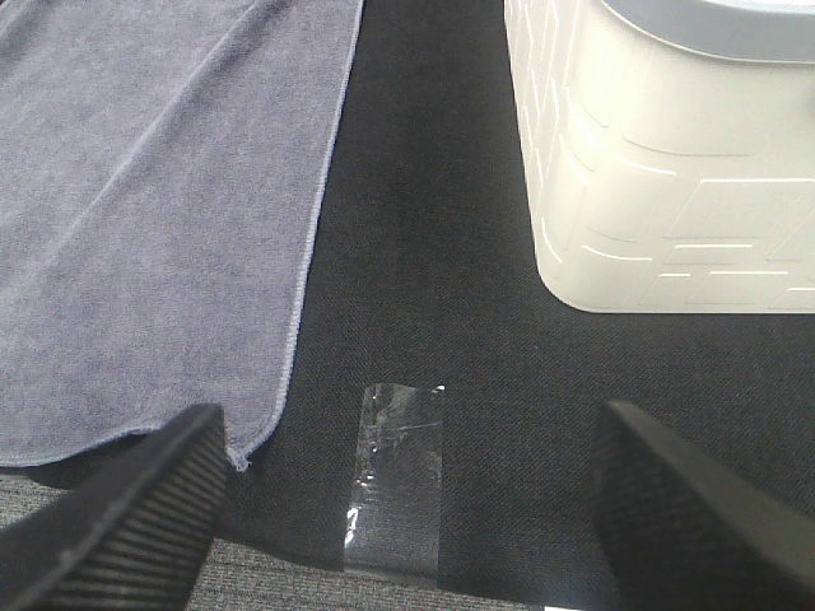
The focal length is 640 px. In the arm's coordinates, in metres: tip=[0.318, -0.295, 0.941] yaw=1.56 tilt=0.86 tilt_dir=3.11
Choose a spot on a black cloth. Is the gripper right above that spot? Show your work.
Black cloth: pixel (425, 292)
Spot straight below the gripper: (387, 556)
Gap right in the image ~ 0.021 m
Gap up in the image ~ 0.145 m
Image right, in the arm's axes = (cos(yaw), sin(yaw)) = (cos(1.56), sin(1.56)) = (0.011, 1.000)
Image up, in the arm's axes = (-sin(yaw), cos(yaw)) = (-1.000, 0.011)
Move = gap right * image right + gap up * image up = 0.021 * (0.011, 1.000) + 0.145 * (-1.000, 0.011) = (-0.145, 0.023) m
Target = tip + move = (0.318, -0.295) + (-0.145, 0.023) = (0.173, -0.272) m
Distance to move = sqrt((-0.145)**2 + 0.023**2) = 0.147 m
Lined up (within 0.02 m)? 0.147 >= 0.02, so no
